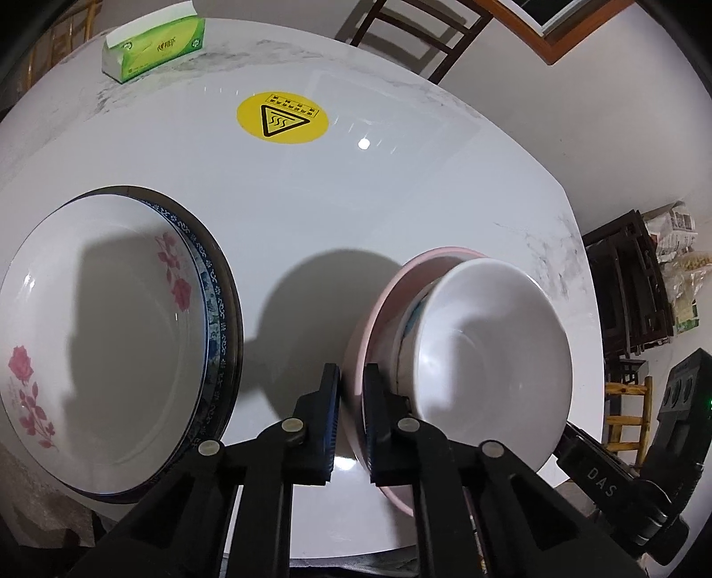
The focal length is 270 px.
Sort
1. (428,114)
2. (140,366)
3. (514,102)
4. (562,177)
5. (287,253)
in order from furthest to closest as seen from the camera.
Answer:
(562,177) → (514,102) → (428,114) → (287,253) → (140,366)

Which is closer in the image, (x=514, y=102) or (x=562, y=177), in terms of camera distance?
(x=514, y=102)

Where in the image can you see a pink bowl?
(378, 311)

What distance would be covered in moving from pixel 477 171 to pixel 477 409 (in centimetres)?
34.0

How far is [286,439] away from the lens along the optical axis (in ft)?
0.227

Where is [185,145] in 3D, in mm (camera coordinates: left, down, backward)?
(150, -139, -179)

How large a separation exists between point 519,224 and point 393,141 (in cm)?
22.6

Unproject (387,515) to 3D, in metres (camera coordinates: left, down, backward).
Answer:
(-0.025, 0.165, -0.164)

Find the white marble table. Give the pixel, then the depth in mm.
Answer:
[356,200], 232 mm

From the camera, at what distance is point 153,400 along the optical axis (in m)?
0.122

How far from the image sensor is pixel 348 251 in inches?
8.38

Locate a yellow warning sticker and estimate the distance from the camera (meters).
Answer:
(282, 118), 0.228 meters

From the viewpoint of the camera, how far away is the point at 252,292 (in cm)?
17.5

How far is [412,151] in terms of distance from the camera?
290mm

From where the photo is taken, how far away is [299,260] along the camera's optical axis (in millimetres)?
194

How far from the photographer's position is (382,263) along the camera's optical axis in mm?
223

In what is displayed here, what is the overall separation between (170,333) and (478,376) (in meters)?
0.196

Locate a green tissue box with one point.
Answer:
(155, 45)

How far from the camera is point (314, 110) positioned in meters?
0.250

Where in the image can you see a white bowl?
[489,347]

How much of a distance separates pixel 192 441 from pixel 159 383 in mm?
43

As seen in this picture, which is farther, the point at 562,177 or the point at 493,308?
the point at 562,177
